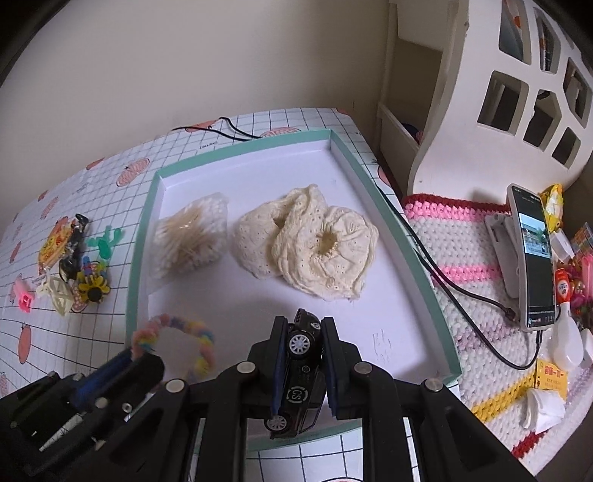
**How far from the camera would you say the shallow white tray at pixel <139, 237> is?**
18.3 cm.

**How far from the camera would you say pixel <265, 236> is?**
17.1 cm.

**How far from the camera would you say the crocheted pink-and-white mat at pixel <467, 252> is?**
20.1 cm.

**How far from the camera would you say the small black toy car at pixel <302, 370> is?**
9.4 cm.

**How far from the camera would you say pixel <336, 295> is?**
15.5 cm.

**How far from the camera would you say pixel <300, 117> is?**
35.7 cm.

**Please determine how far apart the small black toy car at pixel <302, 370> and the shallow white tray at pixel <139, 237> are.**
18.6 cm.

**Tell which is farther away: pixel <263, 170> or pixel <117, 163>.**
Pixel <117, 163>.

